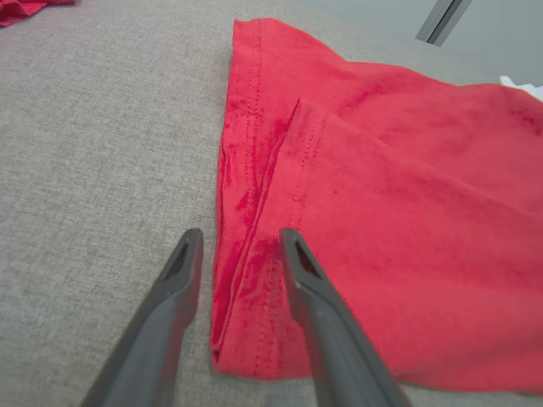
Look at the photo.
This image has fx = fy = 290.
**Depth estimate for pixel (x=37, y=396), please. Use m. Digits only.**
0.080

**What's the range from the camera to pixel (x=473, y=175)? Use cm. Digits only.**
18.4

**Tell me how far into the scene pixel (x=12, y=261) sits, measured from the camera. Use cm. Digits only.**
9.7

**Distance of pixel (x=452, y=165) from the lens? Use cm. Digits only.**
18.7

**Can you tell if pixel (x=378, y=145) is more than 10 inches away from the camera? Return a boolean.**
false

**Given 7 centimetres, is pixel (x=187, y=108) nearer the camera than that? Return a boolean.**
false

